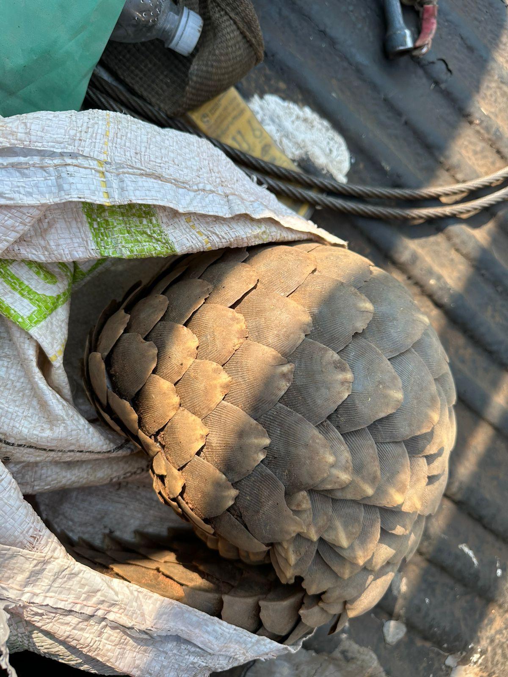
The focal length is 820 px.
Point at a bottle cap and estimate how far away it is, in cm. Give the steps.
Location: (186, 32)
Endpoints: (178, 53), (194, 12)
Apparent size = √((194 - 178)² + (53 - 12)²) = 44 px
Actual size ≈ 2.9 cm
Depth = focal length · actual size / apparent size = 820 · 2.9 / 44 = 54.0 cm
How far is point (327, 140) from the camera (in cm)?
63.9
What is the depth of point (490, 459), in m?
0.667
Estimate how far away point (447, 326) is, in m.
0.665
